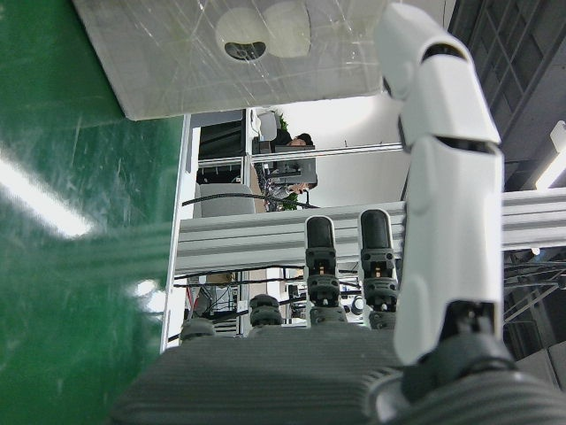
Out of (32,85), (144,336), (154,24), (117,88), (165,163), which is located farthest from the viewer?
(165,163)

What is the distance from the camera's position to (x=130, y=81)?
0.230 meters

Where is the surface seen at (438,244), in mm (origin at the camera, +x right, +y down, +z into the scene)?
(32, 6, 86)

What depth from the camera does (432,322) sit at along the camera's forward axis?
0.276 ft

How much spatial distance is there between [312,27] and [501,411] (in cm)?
19.2

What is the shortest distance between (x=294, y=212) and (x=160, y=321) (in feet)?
0.767

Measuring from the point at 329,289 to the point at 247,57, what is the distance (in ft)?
0.443

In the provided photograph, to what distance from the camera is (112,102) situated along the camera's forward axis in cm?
23.7

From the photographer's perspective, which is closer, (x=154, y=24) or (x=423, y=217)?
(x=423, y=217)

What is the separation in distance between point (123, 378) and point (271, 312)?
9.1cm

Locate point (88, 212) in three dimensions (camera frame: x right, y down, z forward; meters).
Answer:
(-0.096, -0.002, 0.202)

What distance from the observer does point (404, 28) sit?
0.111 metres

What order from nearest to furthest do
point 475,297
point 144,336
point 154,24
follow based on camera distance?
point 475,297, point 154,24, point 144,336

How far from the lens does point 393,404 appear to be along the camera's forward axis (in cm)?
8.7

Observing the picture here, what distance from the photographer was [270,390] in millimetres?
91

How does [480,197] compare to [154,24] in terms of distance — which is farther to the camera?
[154,24]

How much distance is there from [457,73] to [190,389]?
98 millimetres

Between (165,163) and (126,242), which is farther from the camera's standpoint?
(165,163)

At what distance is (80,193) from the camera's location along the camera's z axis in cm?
19.6

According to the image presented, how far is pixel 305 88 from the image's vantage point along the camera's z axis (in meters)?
0.240

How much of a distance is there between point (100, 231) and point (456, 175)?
18.3 cm

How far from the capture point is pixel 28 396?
0.150 metres

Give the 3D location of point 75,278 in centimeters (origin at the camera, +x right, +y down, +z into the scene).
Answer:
(-9.5, 2.9, 18.6)
